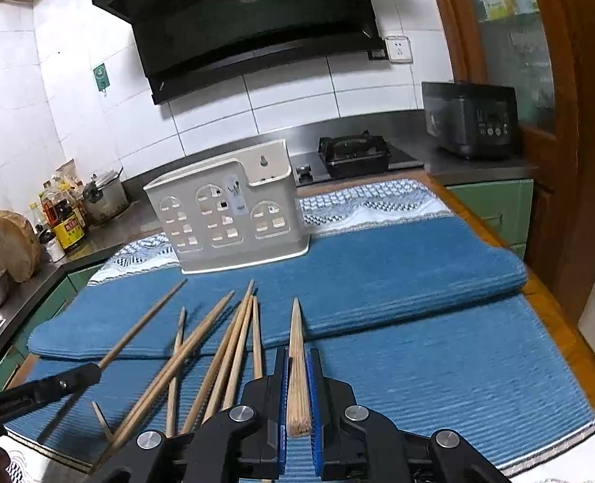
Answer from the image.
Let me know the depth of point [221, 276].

39 centimetres

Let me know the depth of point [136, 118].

108 centimetres

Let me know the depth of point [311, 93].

106 centimetres

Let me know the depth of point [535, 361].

17 centimetres

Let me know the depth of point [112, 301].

40 centimetres

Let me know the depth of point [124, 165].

118 centimetres

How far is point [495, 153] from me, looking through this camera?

69 centimetres

